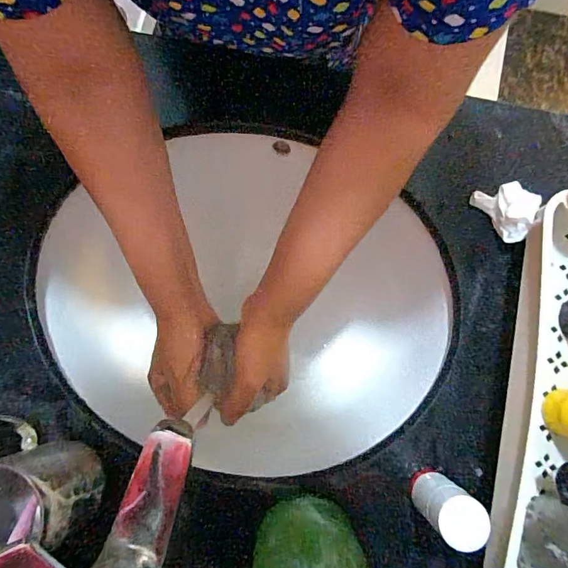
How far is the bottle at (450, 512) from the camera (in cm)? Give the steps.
Opposite edges: (417, 471), (484, 547)
True size ≈ 7.9 cm
Size in the image = sqrt((484 - 417)^2 + (547 - 471)^2) = 101 px
Focal length ≈ 420 px
Distance = focal length * true size / size in the image = 420 * 7.9 / 101 = 32.9 cm
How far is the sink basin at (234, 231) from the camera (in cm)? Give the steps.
Opposite edges: (36, 303), (454, 303)
True size ≈ 49.7 cm
Size in the image = 454 - 36 = 418 px
Distance = focal length * true size / size in the image = 420 * 49.7 / 418 = 49.9 cm
